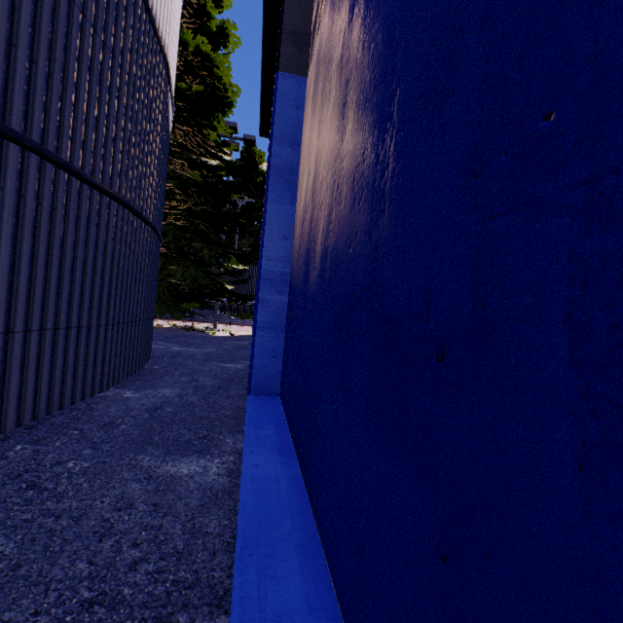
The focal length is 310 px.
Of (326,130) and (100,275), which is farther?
(100,275)

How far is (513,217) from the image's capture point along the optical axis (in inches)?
25.6

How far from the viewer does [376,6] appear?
1705 mm

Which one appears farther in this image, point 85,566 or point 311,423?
point 311,423

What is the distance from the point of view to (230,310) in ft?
70.4

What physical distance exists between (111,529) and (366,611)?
1.61 m

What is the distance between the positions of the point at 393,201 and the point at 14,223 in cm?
356

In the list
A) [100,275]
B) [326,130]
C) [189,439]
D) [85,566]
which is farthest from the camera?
[100,275]

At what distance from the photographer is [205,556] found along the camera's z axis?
5.76 feet

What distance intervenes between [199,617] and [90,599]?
527 mm

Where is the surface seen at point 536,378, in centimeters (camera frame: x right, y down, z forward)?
(41, 12, 57)

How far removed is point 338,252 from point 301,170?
309 cm

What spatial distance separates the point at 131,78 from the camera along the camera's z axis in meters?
4.52

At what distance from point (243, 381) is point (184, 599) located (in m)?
4.45

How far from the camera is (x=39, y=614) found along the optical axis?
137 cm

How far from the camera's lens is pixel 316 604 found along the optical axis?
148 cm

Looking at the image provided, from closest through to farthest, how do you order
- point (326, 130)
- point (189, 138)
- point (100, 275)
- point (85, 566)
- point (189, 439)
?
point (85, 566), point (326, 130), point (189, 439), point (100, 275), point (189, 138)

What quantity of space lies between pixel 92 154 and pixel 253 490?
14.0ft

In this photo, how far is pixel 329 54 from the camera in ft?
10.0

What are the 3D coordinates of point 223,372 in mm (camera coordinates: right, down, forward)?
(-1835, 1267, 6488)

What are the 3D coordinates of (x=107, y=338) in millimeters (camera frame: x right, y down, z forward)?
(-2933, 385, 4480)

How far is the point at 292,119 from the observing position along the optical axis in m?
4.87
